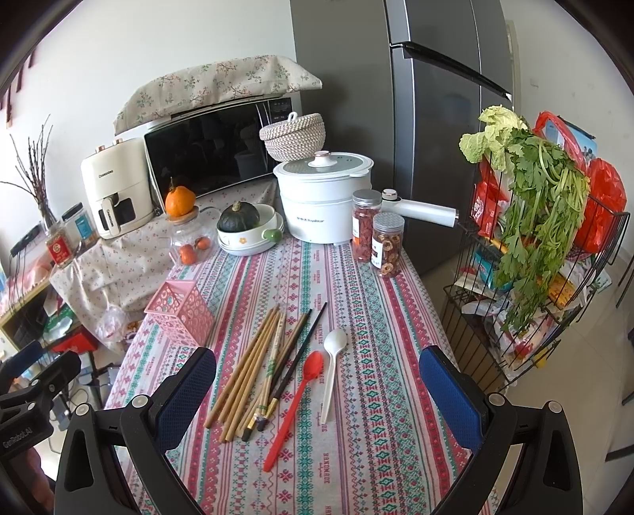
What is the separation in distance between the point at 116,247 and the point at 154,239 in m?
0.141

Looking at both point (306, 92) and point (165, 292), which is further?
point (306, 92)

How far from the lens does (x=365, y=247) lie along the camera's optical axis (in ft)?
1.614

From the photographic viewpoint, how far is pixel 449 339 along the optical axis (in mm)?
583

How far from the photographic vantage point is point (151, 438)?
0.048m

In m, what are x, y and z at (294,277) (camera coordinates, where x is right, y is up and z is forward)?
(-0.049, 0.004, 0.499)

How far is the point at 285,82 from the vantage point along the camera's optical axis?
1.710ft

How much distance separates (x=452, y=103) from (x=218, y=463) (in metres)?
0.957

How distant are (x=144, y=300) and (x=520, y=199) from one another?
3.130 feet

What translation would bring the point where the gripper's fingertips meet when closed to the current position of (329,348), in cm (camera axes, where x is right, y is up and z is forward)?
(1.6, -6.7, 22.1)

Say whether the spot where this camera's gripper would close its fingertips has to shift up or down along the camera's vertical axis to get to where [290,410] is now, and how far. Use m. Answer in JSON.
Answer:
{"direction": "down", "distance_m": 0.134}

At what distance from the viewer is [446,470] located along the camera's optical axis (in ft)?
0.627

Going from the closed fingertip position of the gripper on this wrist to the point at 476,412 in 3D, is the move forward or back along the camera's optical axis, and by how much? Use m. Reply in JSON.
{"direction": "back", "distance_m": 0.071}

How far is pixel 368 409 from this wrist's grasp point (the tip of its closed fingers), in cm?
20.8

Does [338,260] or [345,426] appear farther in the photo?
[338,260]

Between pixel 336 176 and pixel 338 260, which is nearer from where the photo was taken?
pixel 336 176

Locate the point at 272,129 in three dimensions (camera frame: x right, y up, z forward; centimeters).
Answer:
(-10.7, 34.7, 48.6)

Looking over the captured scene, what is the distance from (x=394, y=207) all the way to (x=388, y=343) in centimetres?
29.7

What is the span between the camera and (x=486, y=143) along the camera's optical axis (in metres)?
0.265

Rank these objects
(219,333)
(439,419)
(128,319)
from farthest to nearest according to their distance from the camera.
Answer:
(128,319)
(219,333)
(439,419)

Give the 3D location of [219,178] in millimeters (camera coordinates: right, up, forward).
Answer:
(-291, 297, 634)

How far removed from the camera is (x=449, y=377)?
0.079 m

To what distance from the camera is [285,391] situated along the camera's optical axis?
0.311m

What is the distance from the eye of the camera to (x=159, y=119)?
1.407 feet

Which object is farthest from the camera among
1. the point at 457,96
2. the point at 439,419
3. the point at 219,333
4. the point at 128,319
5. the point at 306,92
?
the point at 306,92

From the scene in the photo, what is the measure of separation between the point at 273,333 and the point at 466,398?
355 millimetres

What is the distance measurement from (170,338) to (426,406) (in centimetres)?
42.3
